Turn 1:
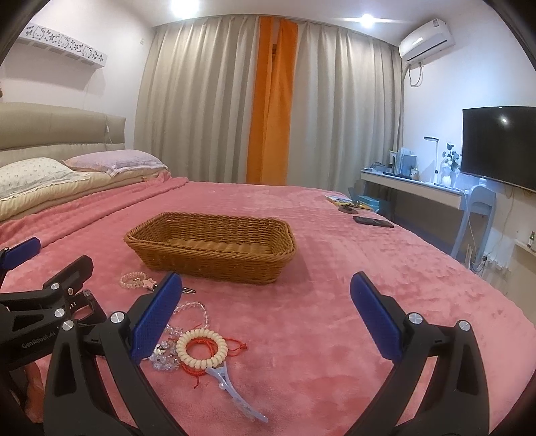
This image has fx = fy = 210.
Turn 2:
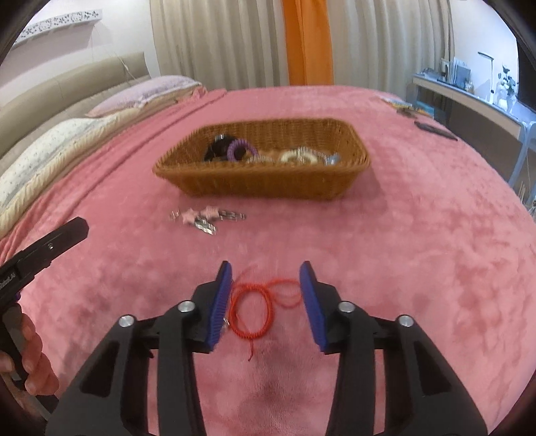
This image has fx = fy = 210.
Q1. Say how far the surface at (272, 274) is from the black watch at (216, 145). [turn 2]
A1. The direct distance between the surface at (272, 274) and the black watch at (216, 145) works out to 0.8ft.

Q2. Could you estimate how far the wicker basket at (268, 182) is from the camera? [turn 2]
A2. Looking through the camera, the wicker basket at (268, 182) is about 0.8ft away.

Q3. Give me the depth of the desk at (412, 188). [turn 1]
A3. The desk at (412, 188) sits 4.0ft from the camera.

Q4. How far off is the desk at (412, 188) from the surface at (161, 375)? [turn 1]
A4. A string stretched from the surface at (161, 375) to the desk at (412, 188) would measure 5.3ft.

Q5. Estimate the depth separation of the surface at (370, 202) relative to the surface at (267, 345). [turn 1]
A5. The surface at (370, 202) sits deeper in the scene than the surface at (267, 345), by 5.0ft.

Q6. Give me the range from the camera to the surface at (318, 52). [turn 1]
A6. The z-distance from the camera to the surface at (318, 52) is 5.8ft.

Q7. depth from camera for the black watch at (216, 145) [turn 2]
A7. The black watch at (216, 145) sits 1.0ft from the camera.

